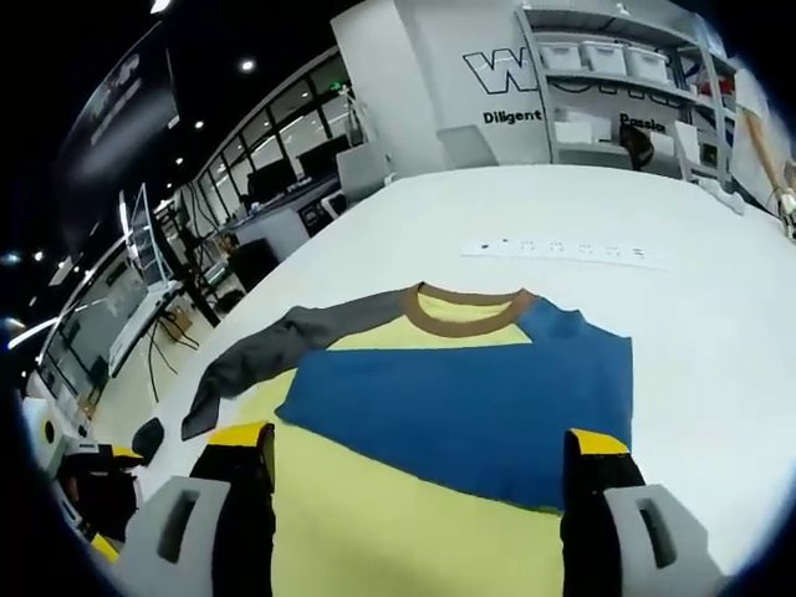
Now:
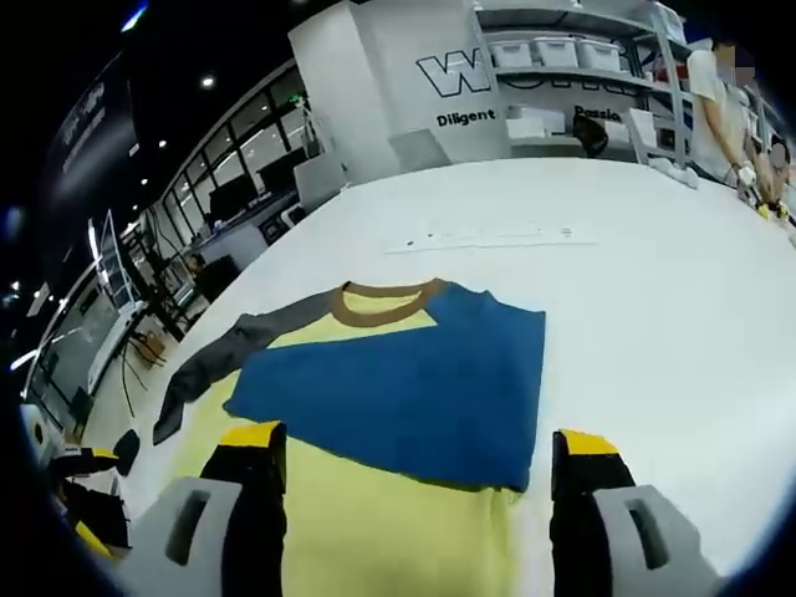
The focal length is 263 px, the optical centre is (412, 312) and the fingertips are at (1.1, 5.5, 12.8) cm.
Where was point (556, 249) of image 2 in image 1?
[630, 270]
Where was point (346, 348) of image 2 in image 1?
[423, 358]
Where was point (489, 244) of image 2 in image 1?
[565, 258]
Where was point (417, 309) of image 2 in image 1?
[507, 322]
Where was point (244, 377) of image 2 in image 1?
[299, 380]
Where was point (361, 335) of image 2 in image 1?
[443, 345]
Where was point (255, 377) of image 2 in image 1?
[312, 381]
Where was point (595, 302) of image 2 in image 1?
[670, 331]
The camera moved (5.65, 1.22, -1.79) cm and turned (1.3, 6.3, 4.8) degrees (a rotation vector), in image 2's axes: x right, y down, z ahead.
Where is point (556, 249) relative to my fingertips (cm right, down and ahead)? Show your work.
In image 1: (630, 270)
Lens distortion: too large to triangulate
Estimated depth: about 28.5 cm
Right of the camera: about 17.8 cm
Down from the camera: about -7.8 cm
Offset = (right, down, depth) - fingertips = (17.8, -7.8, 28.5) - (1.1, 5.5, 12.8) = (16.7, -13.3, 15.7) cm
Between the fingers? no
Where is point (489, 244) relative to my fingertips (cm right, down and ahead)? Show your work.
In image 1: (565, 258)
Lens distortion: too large to triangulate
Estimated depth: about 33.0 cm
Right of the camera: about 10.1 cm
Down from the camera: about -9.0 cm
Offset = (right, down, depth) - fingertips = (10.1, -9.0, 33.0) - (1.1, 5.5, 12.8) = (9.0, -14.5, 20.2) cm
Between the fingers? no
